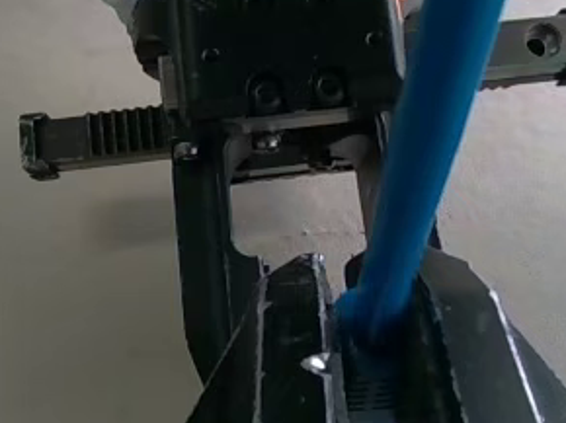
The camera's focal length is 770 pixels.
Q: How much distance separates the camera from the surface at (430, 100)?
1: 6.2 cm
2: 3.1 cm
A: 1
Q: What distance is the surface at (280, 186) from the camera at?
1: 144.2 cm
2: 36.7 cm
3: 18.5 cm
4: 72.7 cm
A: 3
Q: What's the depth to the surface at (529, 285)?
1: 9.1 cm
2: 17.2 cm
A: 2
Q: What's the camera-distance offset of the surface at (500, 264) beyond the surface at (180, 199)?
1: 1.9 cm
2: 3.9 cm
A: 2
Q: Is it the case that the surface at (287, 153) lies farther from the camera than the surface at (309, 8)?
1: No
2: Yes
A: 2
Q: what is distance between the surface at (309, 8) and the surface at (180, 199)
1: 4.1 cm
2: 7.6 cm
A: 1
